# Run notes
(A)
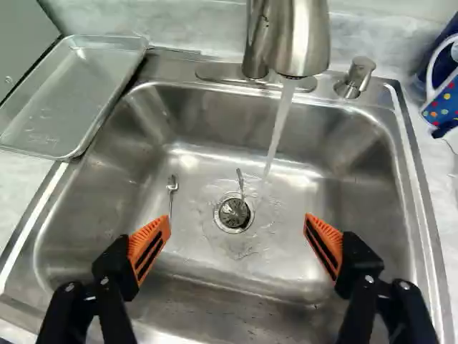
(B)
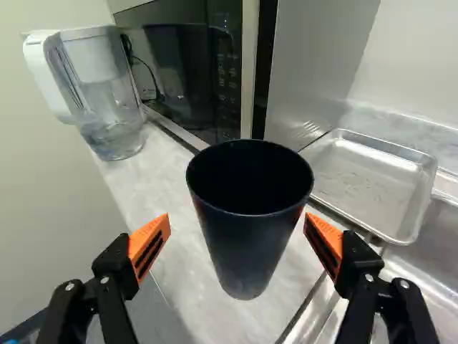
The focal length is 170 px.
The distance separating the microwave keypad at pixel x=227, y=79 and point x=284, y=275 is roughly 27.3 centimetres.
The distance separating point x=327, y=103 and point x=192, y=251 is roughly 39.4 centimetres.
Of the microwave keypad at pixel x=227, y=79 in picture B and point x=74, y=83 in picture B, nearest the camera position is the microwave keypad at pixel x=227, y=79 in picture B.
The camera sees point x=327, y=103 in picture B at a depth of 36.7 centimetres.
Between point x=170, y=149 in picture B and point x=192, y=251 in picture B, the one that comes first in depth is point x=192, y=251 in picture B.
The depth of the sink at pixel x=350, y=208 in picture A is 36.9 centimetres.
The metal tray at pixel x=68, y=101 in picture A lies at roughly 34.3 centimetres from the camera.
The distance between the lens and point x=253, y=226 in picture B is 9.2 centimetres.
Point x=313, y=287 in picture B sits 20.4 centimetres from the camera.
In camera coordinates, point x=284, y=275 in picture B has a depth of 21.6 centimetres.
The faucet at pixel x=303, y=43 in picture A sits 11.7 centimetres from the camera.
